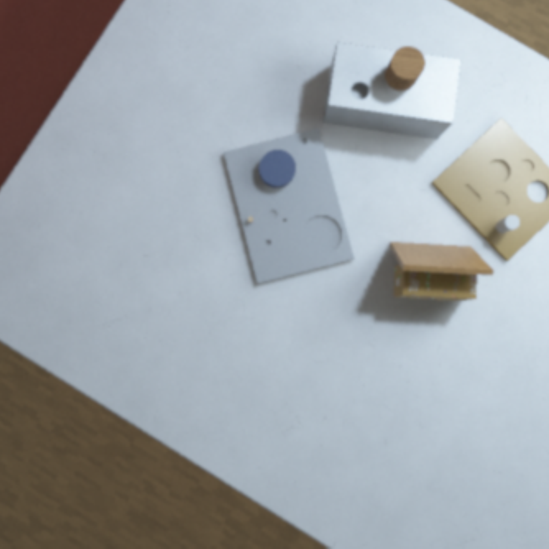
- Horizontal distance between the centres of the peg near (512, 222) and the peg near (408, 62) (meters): 0.212
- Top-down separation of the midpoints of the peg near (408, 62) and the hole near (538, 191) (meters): 0.216
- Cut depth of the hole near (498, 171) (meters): 0.006
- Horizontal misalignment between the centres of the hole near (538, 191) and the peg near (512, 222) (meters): 0.063
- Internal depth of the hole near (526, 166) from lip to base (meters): 0.004
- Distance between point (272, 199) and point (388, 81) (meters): 0.195
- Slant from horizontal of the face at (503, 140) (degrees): 0
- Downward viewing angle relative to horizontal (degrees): 86
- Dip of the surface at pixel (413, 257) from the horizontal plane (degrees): 68
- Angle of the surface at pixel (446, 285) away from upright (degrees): 90
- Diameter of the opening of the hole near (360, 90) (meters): 0.021
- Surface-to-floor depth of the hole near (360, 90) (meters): 0.017
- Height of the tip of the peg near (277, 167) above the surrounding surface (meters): 0.018
